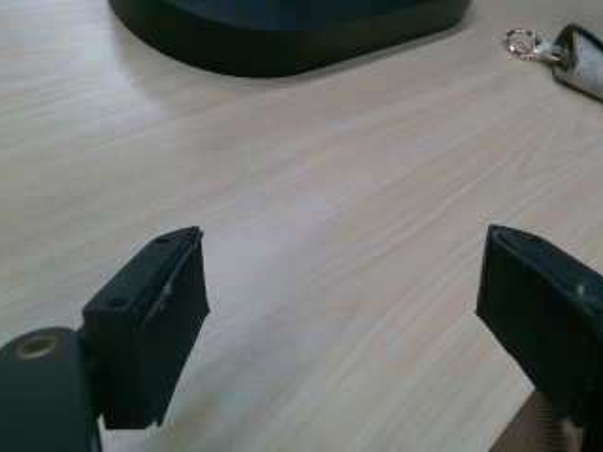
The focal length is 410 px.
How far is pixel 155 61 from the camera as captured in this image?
214mm

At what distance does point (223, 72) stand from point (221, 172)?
0.224 ft

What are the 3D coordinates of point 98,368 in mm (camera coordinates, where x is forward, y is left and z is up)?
(67, 33, -23)

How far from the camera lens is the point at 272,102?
8.65 inches

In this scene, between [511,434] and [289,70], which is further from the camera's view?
[289,70]

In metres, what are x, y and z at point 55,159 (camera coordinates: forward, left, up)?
(0.169, 0.102, 0.028)

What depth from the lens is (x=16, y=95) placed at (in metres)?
0.181

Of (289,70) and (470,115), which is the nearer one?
(289,70)

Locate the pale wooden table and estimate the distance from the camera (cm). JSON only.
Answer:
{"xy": [300, 189], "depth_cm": 19.2}

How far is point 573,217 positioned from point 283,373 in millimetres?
192

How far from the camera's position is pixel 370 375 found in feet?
0.501

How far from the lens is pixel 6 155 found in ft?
0.539

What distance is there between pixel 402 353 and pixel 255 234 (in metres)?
0.076

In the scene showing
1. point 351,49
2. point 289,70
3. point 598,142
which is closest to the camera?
point 289,70

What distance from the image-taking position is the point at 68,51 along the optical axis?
7.95 inches

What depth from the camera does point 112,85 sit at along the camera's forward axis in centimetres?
19.7

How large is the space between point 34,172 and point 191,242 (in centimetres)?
11.0

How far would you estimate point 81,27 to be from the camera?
21.4cm
